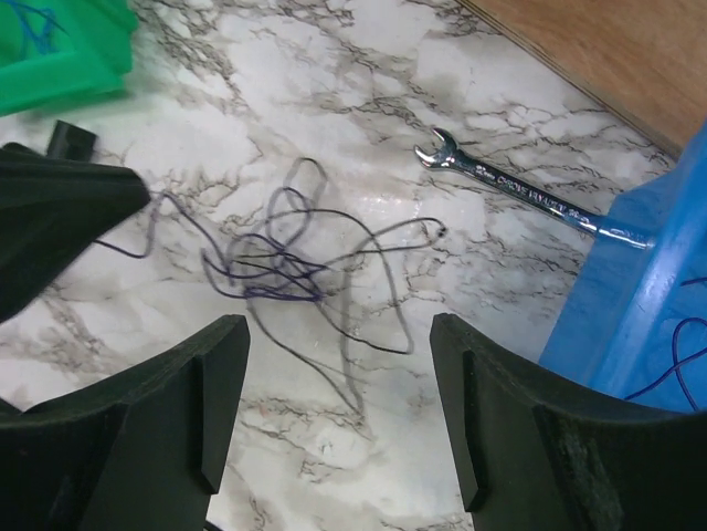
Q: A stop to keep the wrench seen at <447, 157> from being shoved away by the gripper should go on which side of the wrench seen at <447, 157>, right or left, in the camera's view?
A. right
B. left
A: A
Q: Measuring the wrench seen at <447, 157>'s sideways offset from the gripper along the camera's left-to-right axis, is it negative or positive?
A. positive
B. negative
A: A
